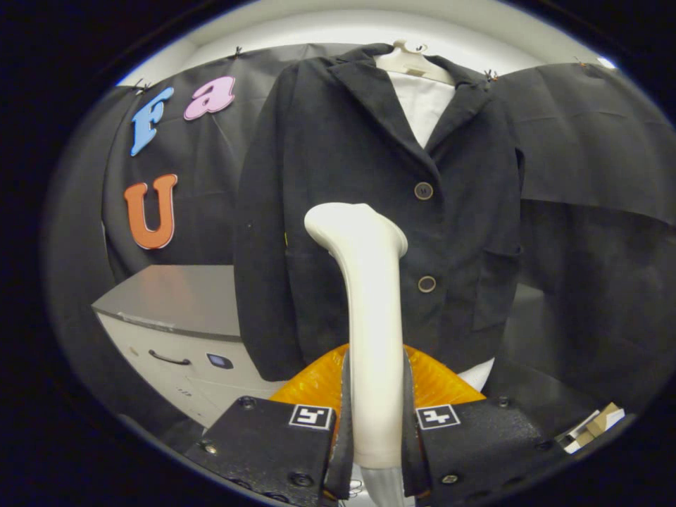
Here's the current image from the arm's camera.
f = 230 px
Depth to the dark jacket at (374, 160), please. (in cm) 24
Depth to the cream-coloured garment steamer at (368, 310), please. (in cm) 12
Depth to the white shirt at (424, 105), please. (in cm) 23
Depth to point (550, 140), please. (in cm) 41
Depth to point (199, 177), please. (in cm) 61
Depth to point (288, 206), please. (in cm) 24
